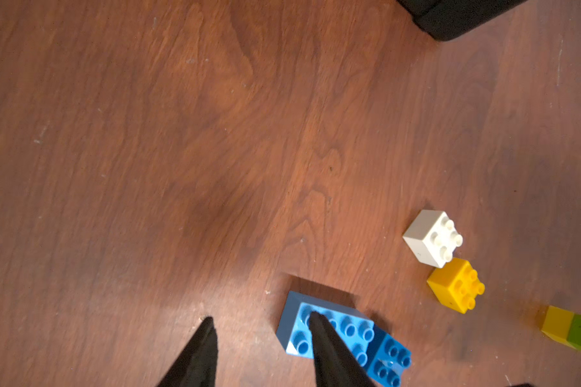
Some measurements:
(1) In the left-right direction, how far is the yellow brick near (455, 284) from the fingers? A rough figure will do.
Solution: right 16 cm
(2) how far in front of the tool tip is the yellow brick near (455, 284), along the approach
A rough figure will do.
Solution: 7 cm
